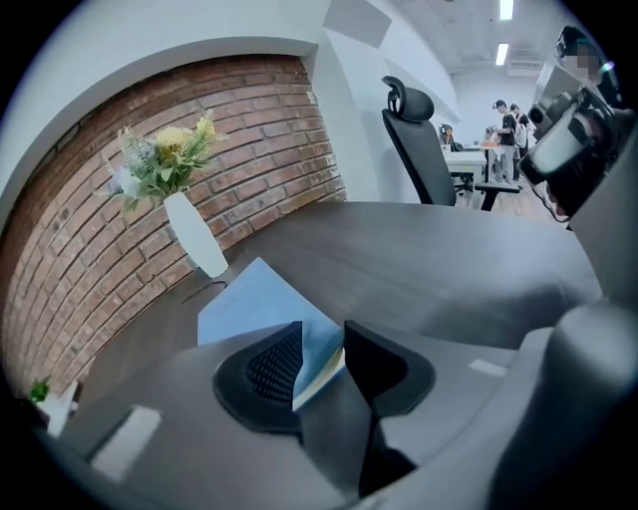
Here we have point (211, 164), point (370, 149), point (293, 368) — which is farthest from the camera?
point (370, 149)

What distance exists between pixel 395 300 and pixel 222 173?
562 millimetres

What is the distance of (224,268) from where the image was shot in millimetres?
331

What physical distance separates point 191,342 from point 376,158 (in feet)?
2.486

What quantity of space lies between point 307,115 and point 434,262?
718mm

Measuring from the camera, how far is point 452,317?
0.334ft

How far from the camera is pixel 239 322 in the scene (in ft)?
0.500

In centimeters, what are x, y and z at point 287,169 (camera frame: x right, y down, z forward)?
(-12.9, -31.8, 53.1)

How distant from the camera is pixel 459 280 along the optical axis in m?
0.126

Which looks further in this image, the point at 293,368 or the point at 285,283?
the point at 285,283

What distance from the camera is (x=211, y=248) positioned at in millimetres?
303

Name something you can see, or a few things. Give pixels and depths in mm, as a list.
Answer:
- notebook (249, 309): 158 mm
- brick wall (260, 149): 452 mm

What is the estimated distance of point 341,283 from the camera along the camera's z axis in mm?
186

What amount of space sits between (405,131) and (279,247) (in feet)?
1.705

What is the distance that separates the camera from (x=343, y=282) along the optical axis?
0.614 feet

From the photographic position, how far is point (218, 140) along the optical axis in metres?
0.362

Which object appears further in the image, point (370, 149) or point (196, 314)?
point (370, 149)

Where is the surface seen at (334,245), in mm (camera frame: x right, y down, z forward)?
(24, -12, 270)
